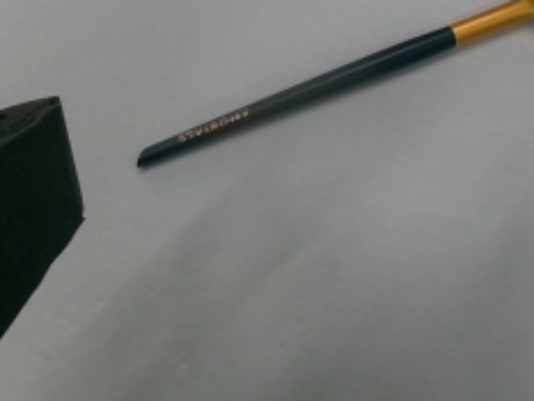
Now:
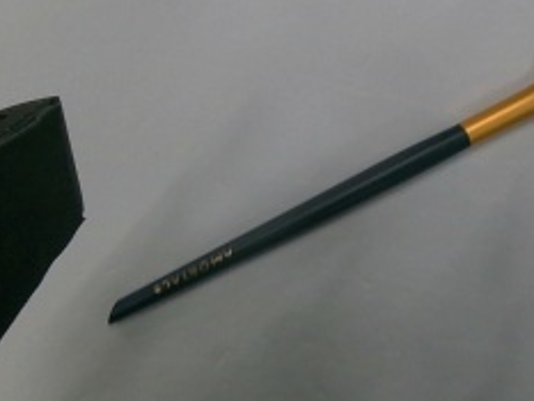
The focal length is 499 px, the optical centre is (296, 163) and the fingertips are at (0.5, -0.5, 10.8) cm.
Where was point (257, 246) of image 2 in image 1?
[270, 111]
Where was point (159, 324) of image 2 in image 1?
[183, 176]
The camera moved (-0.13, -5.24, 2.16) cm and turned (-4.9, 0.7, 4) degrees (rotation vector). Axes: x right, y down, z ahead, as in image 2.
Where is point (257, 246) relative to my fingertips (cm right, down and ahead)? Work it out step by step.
Match in image 1: (270, 111)
Lens distortion: small
With the camera's turn undone = (270, 111) rotated by (4.9, -0.7, -4) degrees = (258, 70)
Shift in y = 70 - 246 = -176 px
Pixels from centre = 70 - 163 = -93 px
Depth = (focal length * move down - pixels from centre * move ahead) / shift = (499 * (-5.24) - (-93) * 2.16) / (-176) = (-2614.76 - (-200.88)) / (-176) = -2413.88 / (-176) = 13.7 cm
Right of the camera = (x - centre x) * depth / focal length = (257 - 296) * 13.7 / 499 = -1.1 cm
Down from the camera = (y - centre y) * depth / focal length = (246 - 163) * 13.7 / 499 = 2.3 cm
Offset = (right, down, depth) - fingertips = (-1.1, 2.3, 13.7) - (0.5, -0.5, 10.8) = (-1.6, 2.8, 2.9) cm
Between the fingers? no
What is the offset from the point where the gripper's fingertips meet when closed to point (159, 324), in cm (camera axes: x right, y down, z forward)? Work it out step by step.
Match in image 1: (183, 176)
Lens distortion: small
With the camera's turn undone = (183, 176) rotated by (4.9, -0.7, -4) degrees = (176, 141)
Shift in y = 141 - 324 = -183 px
Pixels from centre = 141 - 163 = -22 px
Depth = (focal length * move down - pixels from centre * move ahead) / shift = (499 * (-5.24) - (-22) * 2.16) / (-183) = (-2614.76 - (-47.52)) / (-183) = -2567.24 / (-183) = 14.0 cm
Right of the camera = (x - centre x) * depth / focal length = (159 - 296) * 14.0 / 499 = -3.8 cm
Down from the camera = (y - centre y) * depth / focal length = (324 - 163) * 14.0 / 499 = 4.5 cm
Offset = (right, down, depth) - fingertips = (-3.8, 4.5, 14.0) - (0.5, -0.5, 10.8) = (-4.3, 5.0, 3.2) cm
Between the fingers? no
